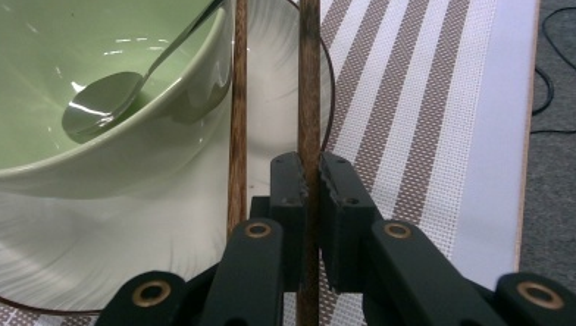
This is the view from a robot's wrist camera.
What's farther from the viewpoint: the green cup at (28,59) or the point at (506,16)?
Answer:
The point at (506,16)
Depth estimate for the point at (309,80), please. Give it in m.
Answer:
Approximately 0.091 metres
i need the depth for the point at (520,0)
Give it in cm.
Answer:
Approximately 19.3 centimetres
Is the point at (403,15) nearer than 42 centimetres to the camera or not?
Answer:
Yes
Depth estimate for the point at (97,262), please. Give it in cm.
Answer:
Approximately 12.7 centimetres
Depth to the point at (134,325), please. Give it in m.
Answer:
Approximately 0.048 metres
